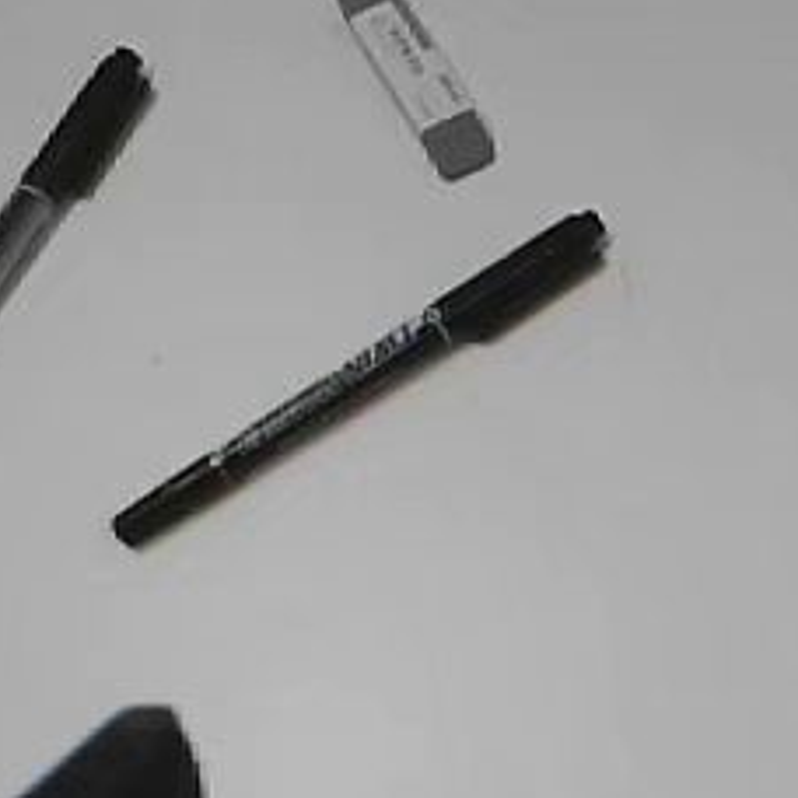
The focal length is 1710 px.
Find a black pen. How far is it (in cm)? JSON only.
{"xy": [544, 267], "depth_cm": 42.2}
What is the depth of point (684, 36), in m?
0.47
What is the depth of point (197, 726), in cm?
38.2
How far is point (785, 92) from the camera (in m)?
0.46
